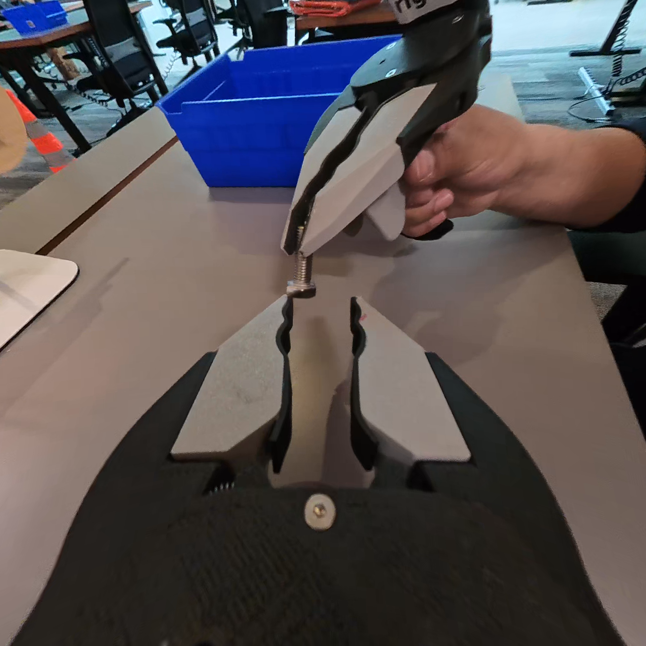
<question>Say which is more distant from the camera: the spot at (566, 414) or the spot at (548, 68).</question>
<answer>the spot at (548, 68)</answer>
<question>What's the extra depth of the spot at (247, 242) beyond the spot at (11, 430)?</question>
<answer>10.3 centimeters</answer>
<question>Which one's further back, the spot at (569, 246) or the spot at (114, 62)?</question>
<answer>the spot at (114, 62)</answer>
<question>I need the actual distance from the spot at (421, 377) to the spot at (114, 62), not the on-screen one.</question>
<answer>319.7 centimeters</answer>
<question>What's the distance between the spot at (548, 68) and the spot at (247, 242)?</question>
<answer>384.6 centimeters</answer>
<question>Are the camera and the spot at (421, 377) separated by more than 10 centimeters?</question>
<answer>no</answer>
